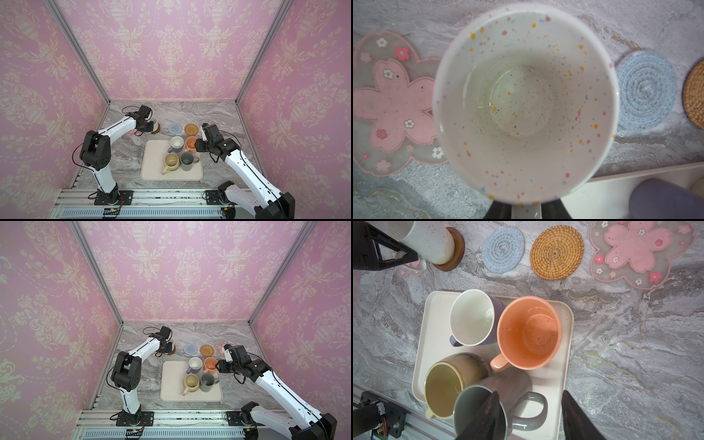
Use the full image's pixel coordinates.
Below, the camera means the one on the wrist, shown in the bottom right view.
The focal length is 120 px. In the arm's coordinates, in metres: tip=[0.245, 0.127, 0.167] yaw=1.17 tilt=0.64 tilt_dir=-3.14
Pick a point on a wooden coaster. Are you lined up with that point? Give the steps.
Wooden coaster: at (456, 249)
Spot straight below the gripper: (550, 363)
Error right in the image ≈ -0.233 m
Error up in the image ≈ 0.265 m
Image right, in the arm's axes = (cos(yaw), sin(yaw)) = (cos(1.17), sin(1.17)) = (0.390, 0.921)
Image up, in the arm's axes = (-sin(yaw), cos(yaw)) = (-0.921, 0.390)
Move = error right × image right + error up × image up = -0.233 × (0.390, 0.921) + 0.265 × (-0.921, 0.390) = (-0.335, -0.111) m
Goal = tip + move = (0.245, 0.127) + (-0.335, -0.111) = (-0.090, 0.016) m
Length of the move = √((-0.335)² + (-0.111)²) = 0.353 m
Lined up (within 0.02 m)? 0.353 ≥ 0.02, so no
